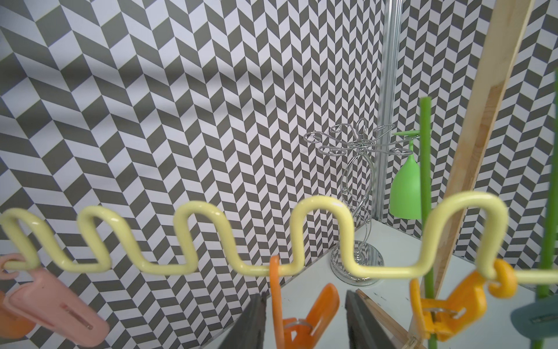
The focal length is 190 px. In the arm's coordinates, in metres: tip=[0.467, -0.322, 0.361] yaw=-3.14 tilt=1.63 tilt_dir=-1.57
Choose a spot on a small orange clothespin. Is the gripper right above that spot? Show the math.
Small orange clothespin: pixel (309, 327)
Where the gripper would land: (299, 325)
Gap right in the picture ≈ 0.005 m
Gap up in the picture ≈ 0.000 m
Picture right, in the arm's axes = (cos(yaw), sin(yaw)) = (cos(-3.14), sin(-3.14)) = (-1.000, -0.002)
Picture up, in the arm's axes = (-sin(yaw), cos(yaw)) = (0.002, -1.000)
Move = gap right * picture right + gap up * picture up = 0.005 * (-1.000, -0.002) + 0.000 * (0.002, -1.000) = (-0.005, 0.000) m
New position = tip + move = (0.467, -0.322) + (-0.005, 0.000) = (0.462, -0.322) m
Distance to move = sqrt((-0.005)^2 + 0.000^2) = 0.005 m
Lined up (within 0.02 m)? 0.005 < 0.02, so yes
